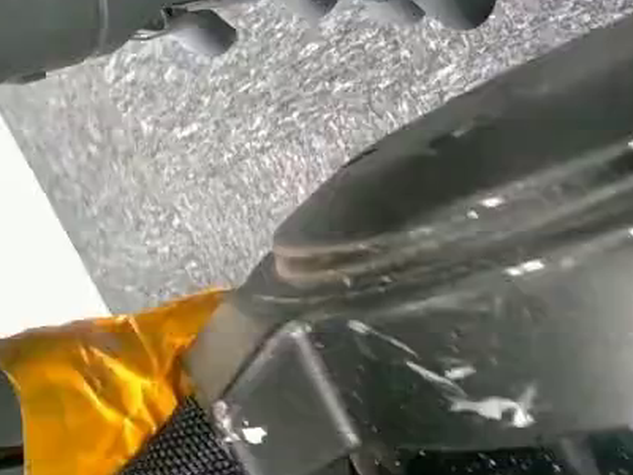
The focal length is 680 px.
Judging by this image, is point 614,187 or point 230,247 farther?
point 230,247

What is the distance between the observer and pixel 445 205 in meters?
0.070

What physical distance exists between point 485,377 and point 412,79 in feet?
2.552

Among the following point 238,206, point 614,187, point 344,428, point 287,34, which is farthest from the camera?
point 238,206

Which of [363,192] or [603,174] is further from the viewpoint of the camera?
[363,192]

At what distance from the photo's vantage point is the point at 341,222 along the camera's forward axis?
0.086 meters

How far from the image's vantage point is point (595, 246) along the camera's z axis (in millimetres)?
56

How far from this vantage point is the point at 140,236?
1.348 metres

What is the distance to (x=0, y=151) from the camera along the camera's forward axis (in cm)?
150.7

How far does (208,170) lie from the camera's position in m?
1.118

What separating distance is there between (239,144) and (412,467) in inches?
38.78

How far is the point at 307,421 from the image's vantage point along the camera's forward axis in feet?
0.257

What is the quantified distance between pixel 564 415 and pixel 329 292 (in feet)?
0.095

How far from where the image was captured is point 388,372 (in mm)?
71

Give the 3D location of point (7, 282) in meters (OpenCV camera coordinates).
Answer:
(-0.659, 0.094, 1.468)

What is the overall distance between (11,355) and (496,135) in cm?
7.0

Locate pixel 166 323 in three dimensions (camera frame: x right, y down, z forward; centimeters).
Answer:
(-2.4, 1.4, 11.1)

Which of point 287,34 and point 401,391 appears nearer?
point 401,391

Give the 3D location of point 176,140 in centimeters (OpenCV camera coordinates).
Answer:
(-23.3, -16.4, 113.2)

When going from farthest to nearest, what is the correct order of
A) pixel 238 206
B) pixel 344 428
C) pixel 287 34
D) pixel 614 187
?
pixel 238 206 → pixel 287 34 → pixel 344 428 → pixel 614 187

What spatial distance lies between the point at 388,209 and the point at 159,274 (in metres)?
1.329

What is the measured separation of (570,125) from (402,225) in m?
0.020

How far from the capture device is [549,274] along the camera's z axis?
0.058m
